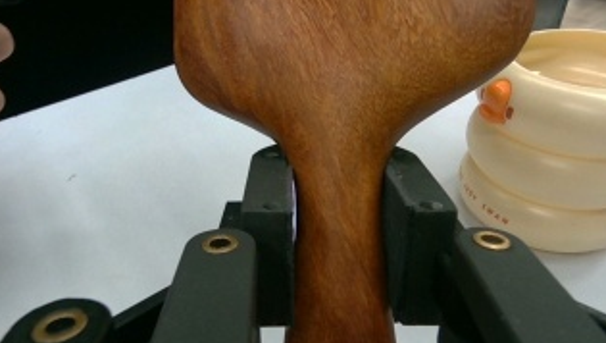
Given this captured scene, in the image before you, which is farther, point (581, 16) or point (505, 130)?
point (581, 16)

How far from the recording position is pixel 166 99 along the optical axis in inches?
17.14

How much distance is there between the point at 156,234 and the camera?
10.80 inches

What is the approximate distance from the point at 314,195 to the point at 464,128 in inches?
12.05

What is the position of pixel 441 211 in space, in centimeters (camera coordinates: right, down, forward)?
(2.3, 0.7, 7.0)

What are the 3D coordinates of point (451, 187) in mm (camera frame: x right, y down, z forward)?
(104, 12, 292)

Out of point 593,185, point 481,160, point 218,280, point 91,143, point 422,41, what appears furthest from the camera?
point 91,143

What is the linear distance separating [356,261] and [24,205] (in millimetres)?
314

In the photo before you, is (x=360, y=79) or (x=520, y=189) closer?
(x=360, y=79)

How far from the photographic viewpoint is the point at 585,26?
253.9 cm

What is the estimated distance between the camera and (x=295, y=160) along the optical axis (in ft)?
0.28

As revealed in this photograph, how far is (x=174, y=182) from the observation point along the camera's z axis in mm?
320

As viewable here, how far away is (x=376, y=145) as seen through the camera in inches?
3.30

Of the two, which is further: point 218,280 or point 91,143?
point 91,143

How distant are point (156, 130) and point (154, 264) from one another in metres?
0.17

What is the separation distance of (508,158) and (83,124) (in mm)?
370

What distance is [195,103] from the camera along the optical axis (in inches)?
16.77

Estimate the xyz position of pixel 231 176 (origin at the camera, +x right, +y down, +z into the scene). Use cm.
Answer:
(-5.4, 0.4, 32.1)

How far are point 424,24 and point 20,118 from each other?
1.505ft

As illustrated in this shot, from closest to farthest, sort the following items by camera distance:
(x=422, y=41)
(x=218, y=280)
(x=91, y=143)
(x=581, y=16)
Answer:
(x=218, y=280)
(x=422, y=41)
(x=91, y=143)
(x=581, y=16)

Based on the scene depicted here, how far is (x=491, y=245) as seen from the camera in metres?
0.07

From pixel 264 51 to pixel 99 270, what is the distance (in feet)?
0.73

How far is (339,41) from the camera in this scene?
0.271 ft
